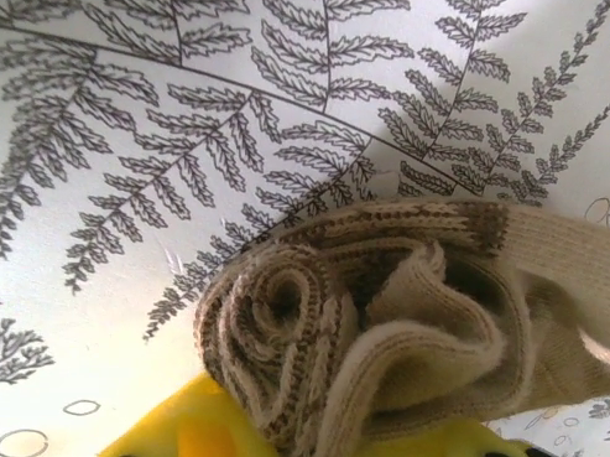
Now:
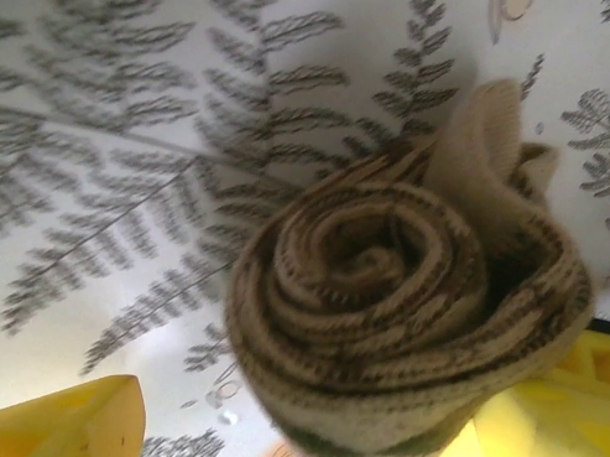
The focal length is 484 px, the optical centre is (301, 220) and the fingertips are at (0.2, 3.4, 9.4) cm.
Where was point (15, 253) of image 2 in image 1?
[74, 200]
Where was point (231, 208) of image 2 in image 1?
[291, 152]
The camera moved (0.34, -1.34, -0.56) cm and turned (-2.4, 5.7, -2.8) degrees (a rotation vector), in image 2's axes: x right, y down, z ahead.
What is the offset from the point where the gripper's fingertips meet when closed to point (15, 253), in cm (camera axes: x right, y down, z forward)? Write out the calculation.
In image 1: (74, 200)
Lens distortion: small
Without the rotation = (74, 200) rotated by (2.4, -5.7, 2.8) degrees = (13, 165)
Shift in y = 165 - 253 = -88 px
Pixels from centre = 165 - 220 = -55 px
Depth = (focal length · move down - pixels from centre · move ahead) / shift = (484 · (-1.34) - (-55) · (-0.56)) / (-88) = (-648.56 - 30.8) / (-88) = -679.36 / (-88) = 7.7 cm
Right of the camera = (x - centre x) · depth / focal length = (15 - 301) · 7.7 / 484 = -4.6 cm
Down from the camera = (y - centre y) · depth / focal length = (253 - 220) · 7.7 / 484 = 0.5 cm
From the fingertips = (right, down, depth) - fingertips = (-4.6, 0.5, 7.7) - (0.2, 3.4, 9.4) = (-4.8, -2.9, -1.7) cm
Would the fingertips close on that exact spot? no
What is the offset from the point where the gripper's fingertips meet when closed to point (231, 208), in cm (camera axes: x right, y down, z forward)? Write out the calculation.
In image 1: (291, 152)
Lens distortion: small
Without the rotation = (291, 152) rotated by (2.4, -5.7, 2.8) degrees = (246, 129)
Shift in y = 129 - 208 = -79 px
Pixels from centre = 129 - 220 = -91 px
Depth = (focal length · move down - pixels from centre · move ahead) / shift = (484 · (-1.34) - (-91) · (-0.56)) / (-79) = (-648.56 - 50.96) / (-79) = -699.52 / (-79) = 8.9 cm
Right of the camera = (x - centre x) · depth / focal length = (231 - 301) · 8.9 / 484 = -1.3 cm
Down from the camera = (y - centre y) · depth / focal length = (208 - 220) · 8.9 / 484 = -0.2 cm
From the fingertips = (right, down, depth) - fingertips = (-1.3, -0.2, 8.9) - (0.2, 3.4, 9.4) = (-1.5, -3.6, -0.5) cm
Would the fingertips close on that exact spot? no
